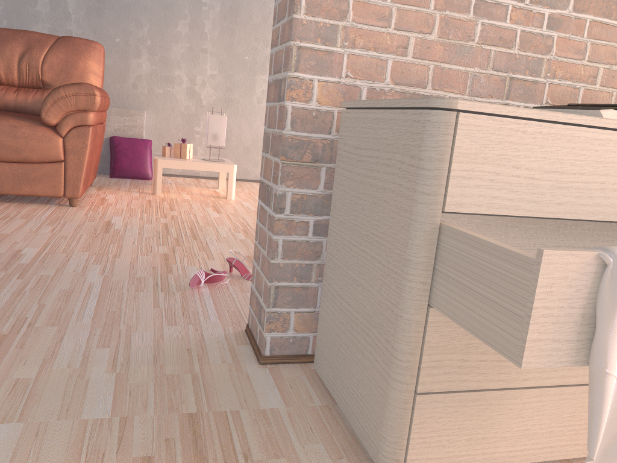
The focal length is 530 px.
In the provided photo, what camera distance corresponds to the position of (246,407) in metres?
1.05

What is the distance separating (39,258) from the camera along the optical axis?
189 centimetres

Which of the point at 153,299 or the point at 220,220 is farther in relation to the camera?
the point at 220,220

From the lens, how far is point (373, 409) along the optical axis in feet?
2.96

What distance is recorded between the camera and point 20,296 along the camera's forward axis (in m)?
1.51

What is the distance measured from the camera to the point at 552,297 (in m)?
0.60

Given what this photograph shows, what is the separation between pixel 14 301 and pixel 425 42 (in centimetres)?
127

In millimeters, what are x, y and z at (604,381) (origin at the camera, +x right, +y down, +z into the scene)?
(340, 173, 615)

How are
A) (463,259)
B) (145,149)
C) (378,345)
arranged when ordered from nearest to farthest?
(463,259) → (378,345) → (145,149)

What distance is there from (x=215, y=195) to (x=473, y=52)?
2.78m

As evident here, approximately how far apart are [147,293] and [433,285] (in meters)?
1.09

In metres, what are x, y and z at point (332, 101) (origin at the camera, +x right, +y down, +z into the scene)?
(0.05, -0.28, 1.16)

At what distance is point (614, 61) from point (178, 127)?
378 centimetres

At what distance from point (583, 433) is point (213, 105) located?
4.16 m

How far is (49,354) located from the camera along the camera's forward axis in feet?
3.90

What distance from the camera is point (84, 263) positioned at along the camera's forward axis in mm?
1883

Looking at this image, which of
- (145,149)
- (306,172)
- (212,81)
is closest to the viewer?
(306,172)

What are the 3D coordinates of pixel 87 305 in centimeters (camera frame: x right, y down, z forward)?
(-62, 21, 150)

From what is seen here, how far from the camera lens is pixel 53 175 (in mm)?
2790

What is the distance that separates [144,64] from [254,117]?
1002 mm

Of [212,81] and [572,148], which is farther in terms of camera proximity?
[212,81]

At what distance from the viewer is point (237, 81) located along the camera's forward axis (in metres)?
4.63

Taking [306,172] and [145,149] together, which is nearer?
[306,172]
